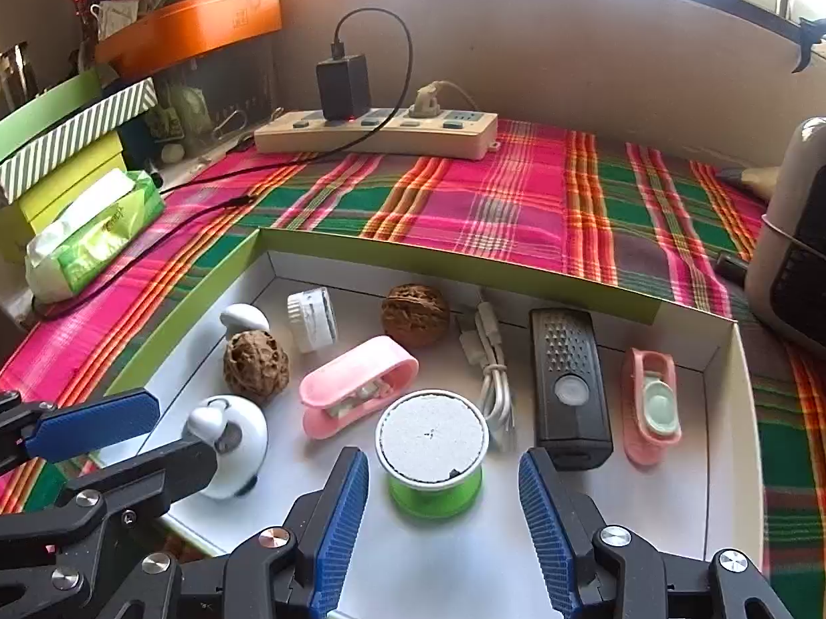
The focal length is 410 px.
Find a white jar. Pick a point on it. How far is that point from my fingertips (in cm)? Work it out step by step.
Where the fingertips would meet: at (442, 468), depth ≈ 12.9 cm
White jar: at (310, 318), depth ≈ 16.6 cm
Ahead = object depth − fingertip depth = 16.6 − 12.9 = 3.7 cm
Right of the fingertips ≈ -5.5 cm
Down from the fingertips ≈ -5.2 cm
Total distance = √(ahead² + right² + down²) = √(3.7² + (-5.5)² + (-5.2)²) = 8.4 cm
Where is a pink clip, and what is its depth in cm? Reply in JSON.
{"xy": [356, 390], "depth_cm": 14.3}
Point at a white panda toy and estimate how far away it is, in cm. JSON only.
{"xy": [229, 441], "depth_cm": 13.1}
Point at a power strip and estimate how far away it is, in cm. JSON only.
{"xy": [443, 138], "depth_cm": 32.4}
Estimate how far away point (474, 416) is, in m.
0.124
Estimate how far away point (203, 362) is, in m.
0.180
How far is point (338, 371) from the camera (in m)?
0.147
